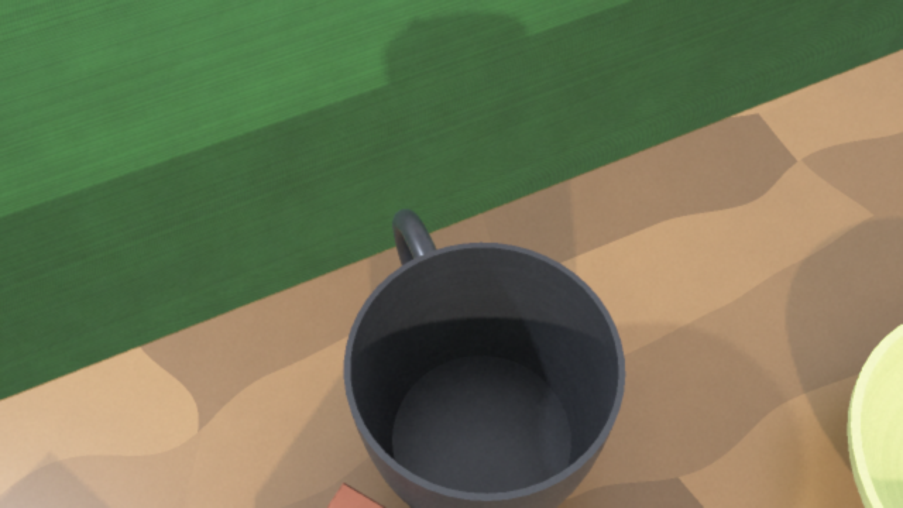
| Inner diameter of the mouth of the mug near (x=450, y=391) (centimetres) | 9.3 centimeters |
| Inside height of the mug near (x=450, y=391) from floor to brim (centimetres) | 7.7 centimeters |
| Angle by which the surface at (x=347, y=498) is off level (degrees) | 0 deg |
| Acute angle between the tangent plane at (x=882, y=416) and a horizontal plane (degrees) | 39 deg |
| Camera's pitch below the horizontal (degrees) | 57 deg |
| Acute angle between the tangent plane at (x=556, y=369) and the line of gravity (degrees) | 12 deg |
